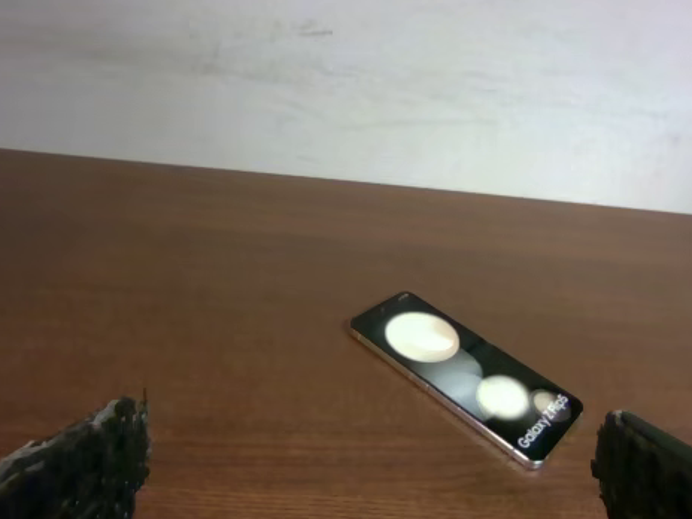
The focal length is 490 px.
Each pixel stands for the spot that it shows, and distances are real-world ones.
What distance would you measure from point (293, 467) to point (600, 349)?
261 millimetres

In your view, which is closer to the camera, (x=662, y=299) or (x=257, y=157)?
(x=662, y=299)

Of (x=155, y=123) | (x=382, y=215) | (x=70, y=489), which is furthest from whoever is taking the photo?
(x=155, y=123)

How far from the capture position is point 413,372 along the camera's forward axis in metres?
0.34

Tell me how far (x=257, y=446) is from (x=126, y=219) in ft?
1.02

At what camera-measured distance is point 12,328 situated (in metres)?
0.36

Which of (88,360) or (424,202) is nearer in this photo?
(88,360)

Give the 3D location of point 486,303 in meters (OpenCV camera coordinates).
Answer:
(0.125, 0.039, 0.422)

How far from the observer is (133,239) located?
18.55 inches

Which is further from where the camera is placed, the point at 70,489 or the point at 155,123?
the point at 155,123

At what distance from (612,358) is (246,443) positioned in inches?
11.17

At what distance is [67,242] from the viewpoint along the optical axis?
45.7cm

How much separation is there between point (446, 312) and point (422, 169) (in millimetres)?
261

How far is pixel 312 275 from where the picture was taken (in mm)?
442

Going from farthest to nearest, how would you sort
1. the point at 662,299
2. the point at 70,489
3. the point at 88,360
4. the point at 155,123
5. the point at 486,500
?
the point at 155,123 > the point at 662,299 > the point at 88,360 > the point at 486,500 > the point at 70,489

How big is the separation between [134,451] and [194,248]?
387 millimetres

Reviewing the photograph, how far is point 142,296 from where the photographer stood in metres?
0.40

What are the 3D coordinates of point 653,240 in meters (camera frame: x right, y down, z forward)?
(0.371, -0.023, 0.553)

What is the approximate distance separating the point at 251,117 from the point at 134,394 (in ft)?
1.23

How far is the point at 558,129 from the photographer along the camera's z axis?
577 millimetres

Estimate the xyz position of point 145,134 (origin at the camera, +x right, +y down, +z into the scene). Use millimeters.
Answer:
(-241, -151, 604)

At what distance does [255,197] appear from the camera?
1.861 feet

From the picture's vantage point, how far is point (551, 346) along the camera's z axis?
37.7 centimetres
